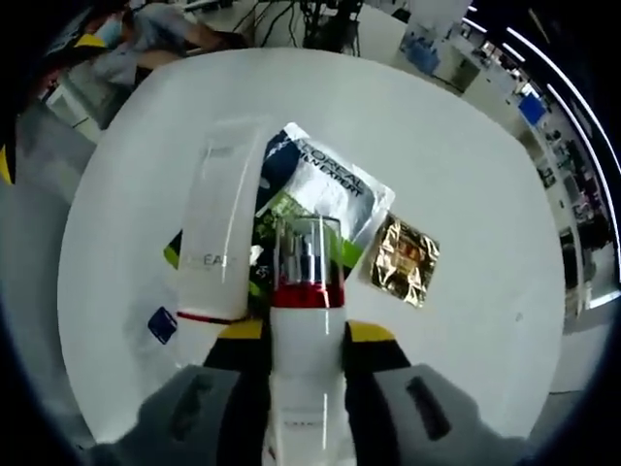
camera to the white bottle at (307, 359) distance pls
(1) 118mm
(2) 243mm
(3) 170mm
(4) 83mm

(4)

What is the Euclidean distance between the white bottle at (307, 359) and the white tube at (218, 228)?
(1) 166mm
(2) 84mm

(2)

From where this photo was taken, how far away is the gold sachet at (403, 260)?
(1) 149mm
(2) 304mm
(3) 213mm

(1)

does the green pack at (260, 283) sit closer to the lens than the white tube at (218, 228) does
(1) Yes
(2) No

(2)

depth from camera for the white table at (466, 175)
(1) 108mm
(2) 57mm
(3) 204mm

(3)

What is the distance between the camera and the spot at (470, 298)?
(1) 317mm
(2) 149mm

(2)

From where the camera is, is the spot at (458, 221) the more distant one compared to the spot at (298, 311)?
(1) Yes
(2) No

(1)

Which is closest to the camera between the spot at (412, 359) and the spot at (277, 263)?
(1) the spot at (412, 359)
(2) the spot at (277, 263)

(2)

